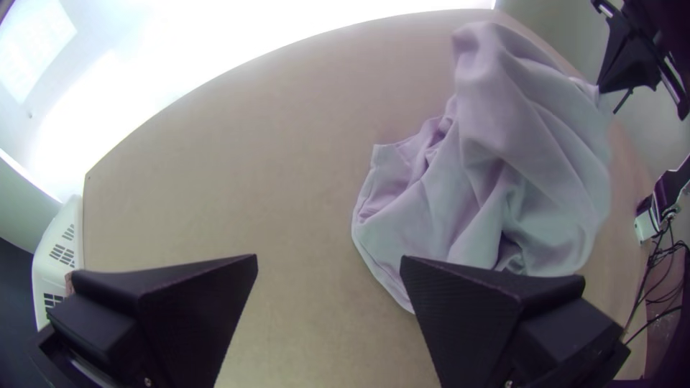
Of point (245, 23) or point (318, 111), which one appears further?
point (245, 23)

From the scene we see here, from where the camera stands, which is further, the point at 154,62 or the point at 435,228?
the point at 154,62

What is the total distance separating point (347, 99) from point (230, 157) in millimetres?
171

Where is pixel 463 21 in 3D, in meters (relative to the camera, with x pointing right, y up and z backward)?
(0.321, 0.416, -0.405)

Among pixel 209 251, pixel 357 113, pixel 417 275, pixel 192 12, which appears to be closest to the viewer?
pixel 417 275

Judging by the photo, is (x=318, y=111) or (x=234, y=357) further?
(x=318, y=111)

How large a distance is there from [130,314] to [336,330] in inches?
7.68

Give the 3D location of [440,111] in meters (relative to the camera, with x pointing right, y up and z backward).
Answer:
(0.149, 0.115, -0.290)

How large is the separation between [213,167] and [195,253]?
11.1cm

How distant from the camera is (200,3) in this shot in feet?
1.22

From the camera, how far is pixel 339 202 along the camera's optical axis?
252mm

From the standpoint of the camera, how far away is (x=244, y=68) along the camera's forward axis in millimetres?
374

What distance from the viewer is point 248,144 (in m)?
0.30

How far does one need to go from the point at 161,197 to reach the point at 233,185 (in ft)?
0.38

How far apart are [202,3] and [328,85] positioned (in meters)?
0.40

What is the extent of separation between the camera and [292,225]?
0.25 meters

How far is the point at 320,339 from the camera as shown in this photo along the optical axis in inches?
7.84

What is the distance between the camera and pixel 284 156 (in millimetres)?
284

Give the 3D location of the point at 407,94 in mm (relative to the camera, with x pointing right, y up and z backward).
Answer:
(109, 143, -307)

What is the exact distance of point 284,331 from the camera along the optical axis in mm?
205

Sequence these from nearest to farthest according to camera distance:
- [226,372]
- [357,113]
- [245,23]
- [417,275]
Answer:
[417,275]
[226,372]
[357,113]
[245,23]

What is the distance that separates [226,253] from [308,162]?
135 mm

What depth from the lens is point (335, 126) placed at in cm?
29.4
